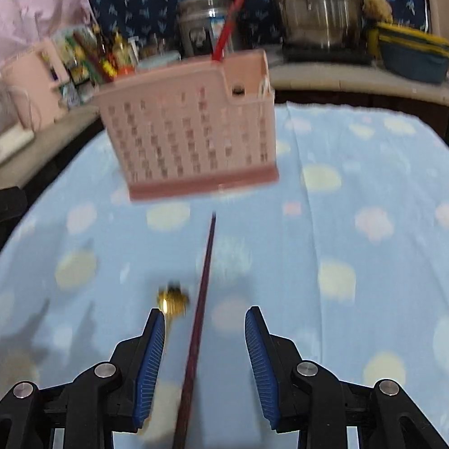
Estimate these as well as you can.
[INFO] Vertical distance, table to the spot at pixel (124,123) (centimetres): 10.0
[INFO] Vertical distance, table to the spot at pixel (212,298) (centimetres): 0.0
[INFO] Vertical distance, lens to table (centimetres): 19.0
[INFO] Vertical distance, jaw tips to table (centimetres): 7.2
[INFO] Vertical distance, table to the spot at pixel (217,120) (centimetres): 8.3
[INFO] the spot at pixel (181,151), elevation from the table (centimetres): 5.5
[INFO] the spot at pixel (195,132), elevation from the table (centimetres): 7.5
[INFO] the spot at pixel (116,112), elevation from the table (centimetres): 11.5
